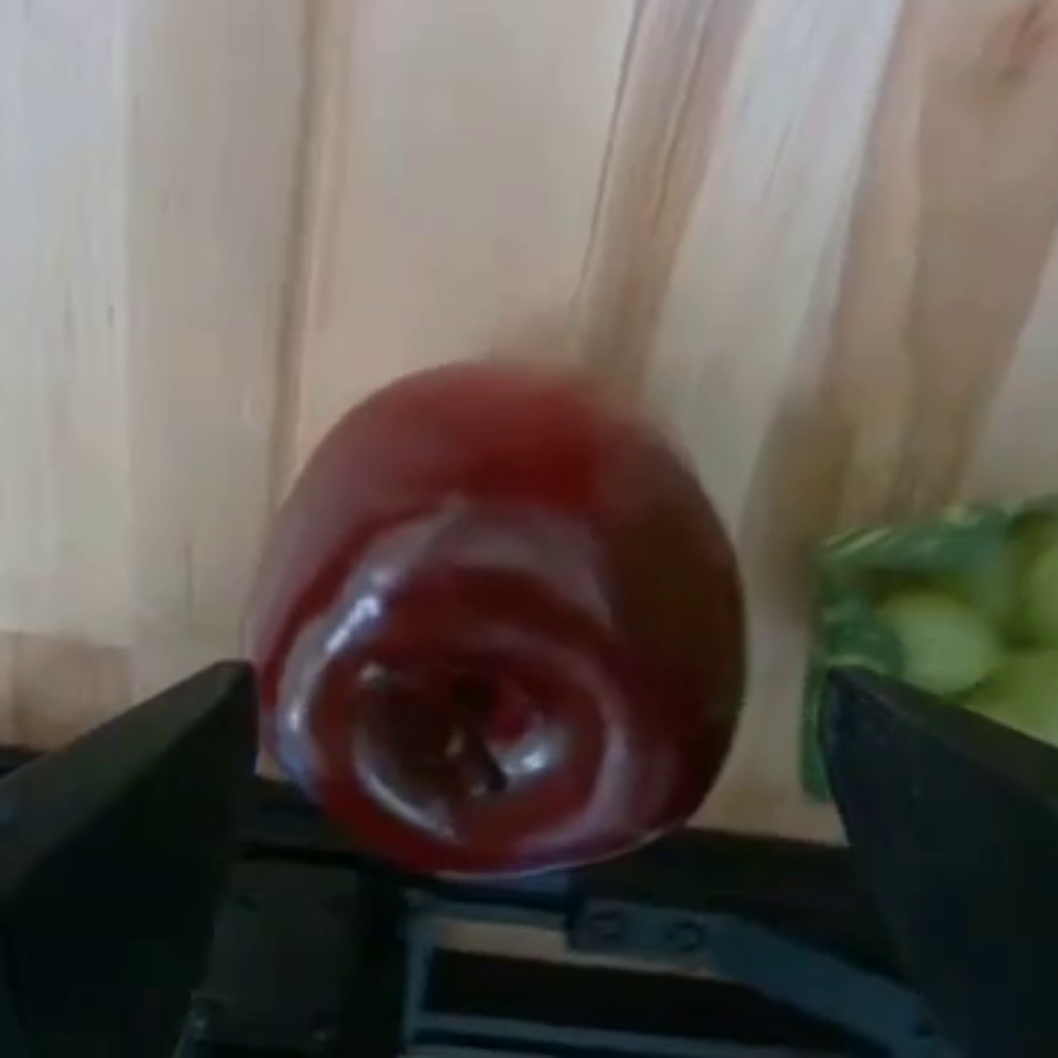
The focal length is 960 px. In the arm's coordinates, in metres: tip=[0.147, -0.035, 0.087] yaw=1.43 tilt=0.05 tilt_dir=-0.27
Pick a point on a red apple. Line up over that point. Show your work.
Red apple: pixel (498, 603)
Spot straight below the gripper: (526, 557)
Offset right in the picture ≈ -0.004 m
Offset up in the picture ≈ -0.007 m
Picture right, in the arm's axes = (cos(yaw), sin(yaw)) = (cos(1.43), sin(1.43)) = (0.140, 0.990)
Picture up, in the arm's axes = (-sin(yaw), cos(yaw)) = (-0.990, 0.140)
Move = offset right × picture right + offset up × picture up = -0.004 × (0.140, 0.990) + (-0.007) × (-0.990, 0.140) = (0.006, -0.005) m
New position = tip + move = (0.147, -0.035) + (0.006, -0.005) = (0.153, -0.040) m
Length of the move = √(0.006² + (-0.005)²) = 0.008 m
Lined up before moving (within 0.02 m)? 0.008 < 0.02, so yes
